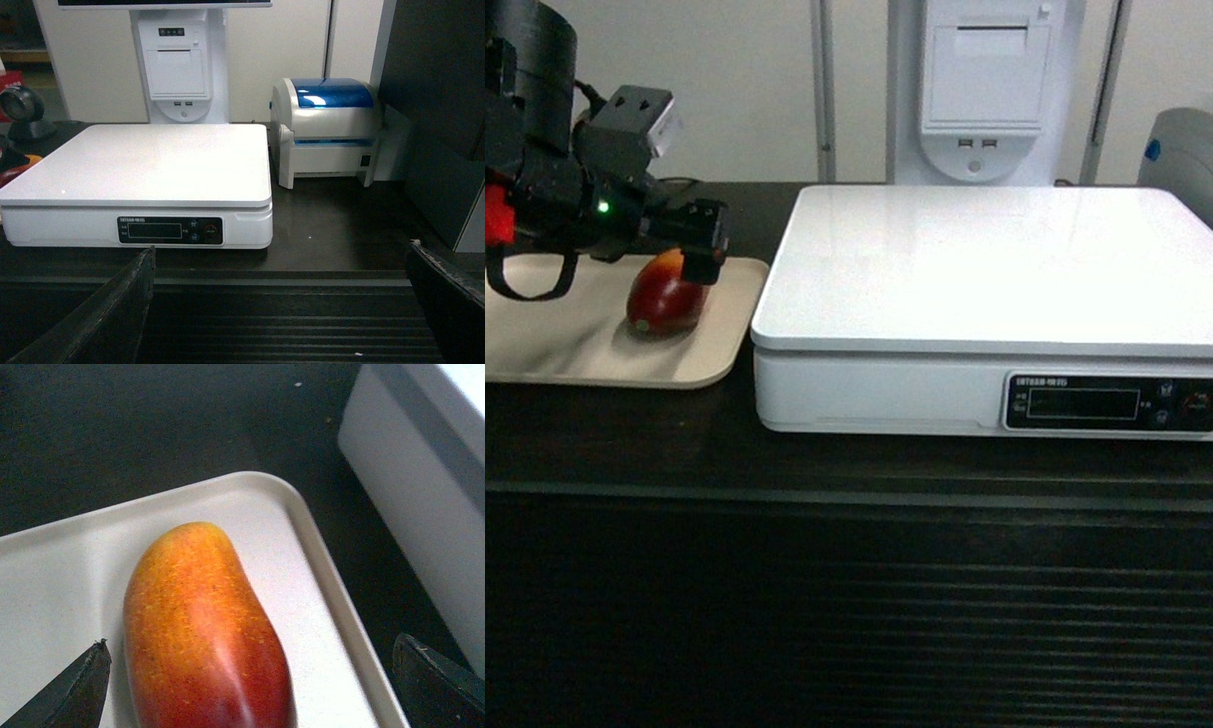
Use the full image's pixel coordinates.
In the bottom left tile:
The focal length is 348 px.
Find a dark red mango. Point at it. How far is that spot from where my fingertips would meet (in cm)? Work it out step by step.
Where the fingertips would meet: pixel (248, 657), depth ≈ 10.0 cm
Dark red mango: pixel (207, 656), depth ≈ 11.3 cm
Forward = object depth − fingertip depth = 11.3 − 10.0 = 1.3 cm
Right of the fingertips ≈ -1.2 cm
Down from the fingertips ≈ 0.3 cm
Distance = √(forward² + right² + down²) = √(1.3² + (-1.2)² + 0.3²) = 1.8 cm
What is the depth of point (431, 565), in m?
0.156
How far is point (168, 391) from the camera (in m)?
0.252
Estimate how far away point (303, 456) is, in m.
0.214
